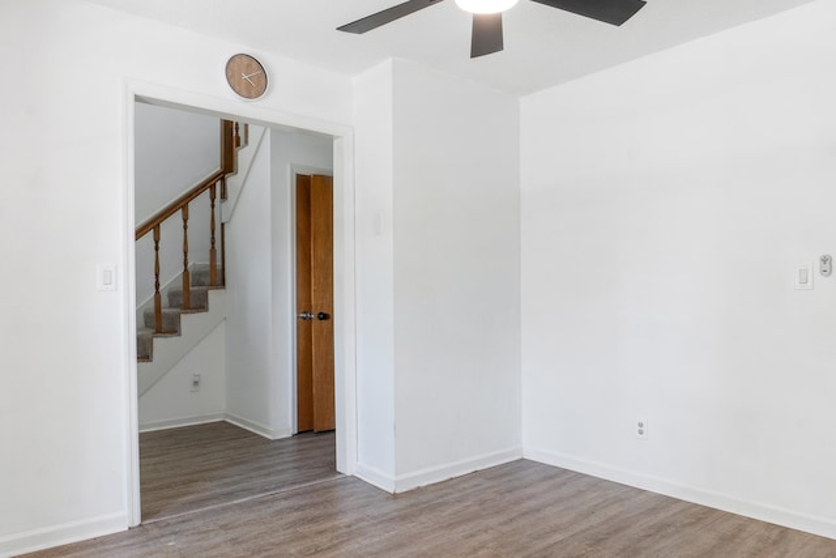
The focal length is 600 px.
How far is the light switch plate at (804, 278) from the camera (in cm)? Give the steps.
Endpoints: (804, 265), (804, 289)
Real size ≈ 11.4 cm
Apparent size = 289 − 265 = 24 px
Depth = focal length × real size ÷ apparent size = 600 × 11.4 ÷ 24 = 285.0 cm
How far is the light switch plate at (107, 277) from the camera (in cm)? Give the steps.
Endpoints: (107, 264), (107, 290)
Real size ≈ 12.0 cm
Apparent size = 290 − 264 = 26 px
Depth = focal length × real size ÷ apparent size = 600 × 12.0 ÷ 26 = 276.9 cm
